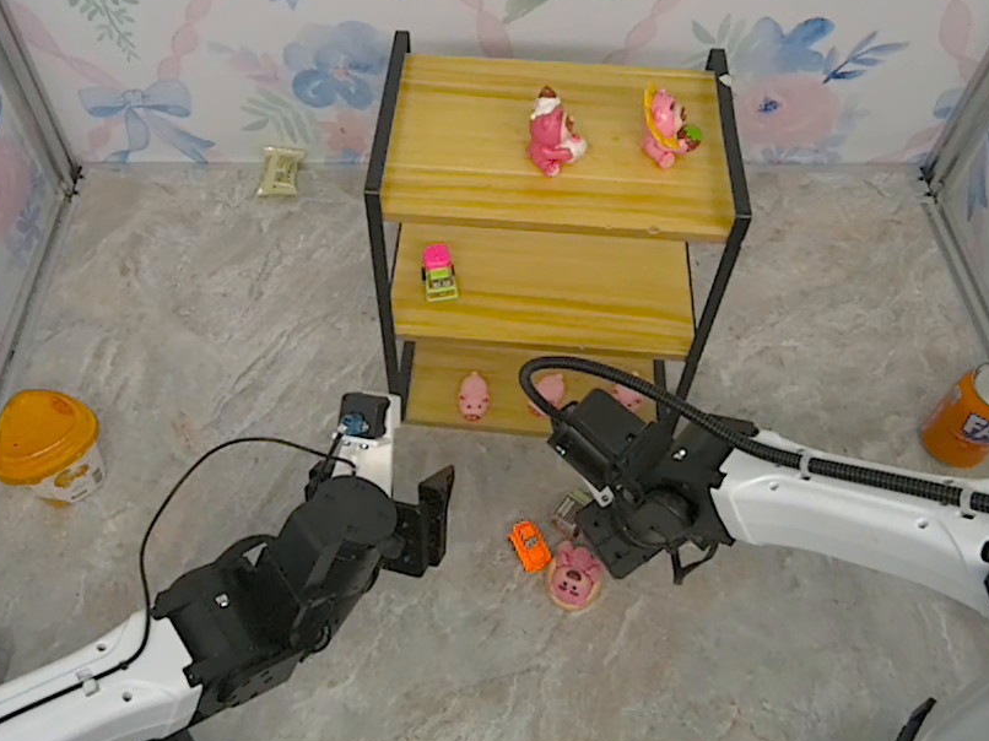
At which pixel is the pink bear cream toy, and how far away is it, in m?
(555, 142), 0.728 m
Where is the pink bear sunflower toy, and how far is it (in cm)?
(666, 134), 72.3 cm
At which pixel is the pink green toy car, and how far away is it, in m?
(438, 269), 0.867 m
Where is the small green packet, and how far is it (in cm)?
(279, 180), 119.8 cm
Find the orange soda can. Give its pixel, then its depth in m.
(961, 427), 0.905 m
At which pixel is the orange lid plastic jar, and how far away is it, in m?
(44, 442), 0.851 m
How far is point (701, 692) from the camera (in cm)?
82.3
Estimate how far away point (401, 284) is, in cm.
89.5
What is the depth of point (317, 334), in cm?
106.2
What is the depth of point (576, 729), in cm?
80.3
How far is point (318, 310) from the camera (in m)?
1.083
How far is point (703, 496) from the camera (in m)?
0.614
